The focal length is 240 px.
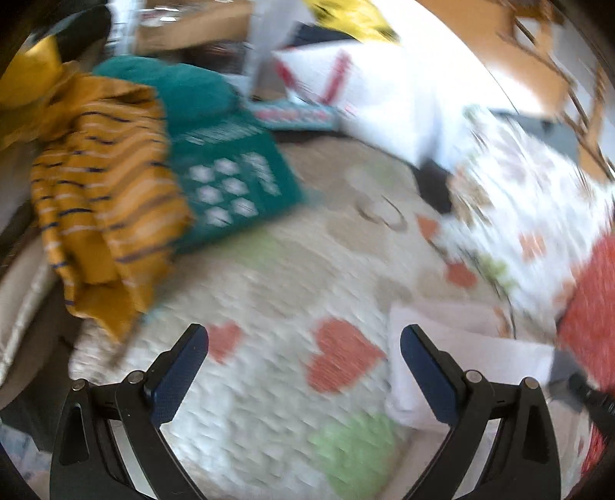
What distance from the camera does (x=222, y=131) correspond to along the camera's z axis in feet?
1.028

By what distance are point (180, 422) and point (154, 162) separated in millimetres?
240

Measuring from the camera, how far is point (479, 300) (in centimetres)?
34.5

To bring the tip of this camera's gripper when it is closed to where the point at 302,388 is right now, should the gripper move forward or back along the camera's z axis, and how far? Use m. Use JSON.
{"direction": "forward", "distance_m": 0.066}

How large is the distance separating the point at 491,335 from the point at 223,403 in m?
0.408

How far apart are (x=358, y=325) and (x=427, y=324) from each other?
3.80 inches

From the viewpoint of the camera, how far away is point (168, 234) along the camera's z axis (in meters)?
0.185

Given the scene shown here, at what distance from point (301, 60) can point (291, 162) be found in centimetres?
25.7

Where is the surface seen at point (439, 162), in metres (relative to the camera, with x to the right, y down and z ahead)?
(0.412, -0.290, 0.594)

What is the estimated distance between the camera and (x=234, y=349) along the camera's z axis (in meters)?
0.205

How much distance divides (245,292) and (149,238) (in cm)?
11.8

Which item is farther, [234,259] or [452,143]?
[452,143]

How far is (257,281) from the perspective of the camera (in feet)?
0.869

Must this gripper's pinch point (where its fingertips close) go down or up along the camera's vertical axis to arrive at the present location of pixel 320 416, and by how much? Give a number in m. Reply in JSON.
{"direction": "down", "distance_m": 0.108}

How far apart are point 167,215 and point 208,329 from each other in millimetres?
115

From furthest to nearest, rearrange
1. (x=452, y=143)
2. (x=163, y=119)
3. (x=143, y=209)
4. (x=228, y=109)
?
(x=452, y=143)
(x=228, y=109)
(x=163, y=119)
(x=143, y=209)

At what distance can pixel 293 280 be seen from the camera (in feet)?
0.922

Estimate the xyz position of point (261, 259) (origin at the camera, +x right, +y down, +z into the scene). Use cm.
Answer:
(-5.3, 0.2, 28.8)

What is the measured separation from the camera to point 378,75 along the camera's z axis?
0.393m

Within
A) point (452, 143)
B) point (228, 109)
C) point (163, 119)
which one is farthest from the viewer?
point (452, 143)

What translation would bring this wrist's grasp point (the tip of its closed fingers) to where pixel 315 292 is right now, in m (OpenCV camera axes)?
(0.013, 0.006, 0.147)

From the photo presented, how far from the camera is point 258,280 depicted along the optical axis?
265mm

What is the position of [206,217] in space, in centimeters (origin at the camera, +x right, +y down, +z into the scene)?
(-12.0, -5.0, 27.1)

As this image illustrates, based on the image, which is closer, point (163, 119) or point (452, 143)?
point (163, 119)

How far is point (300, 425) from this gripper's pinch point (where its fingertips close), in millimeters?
119

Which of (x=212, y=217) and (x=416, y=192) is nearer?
(x=212, y=217)

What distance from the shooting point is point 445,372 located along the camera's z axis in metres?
0.066
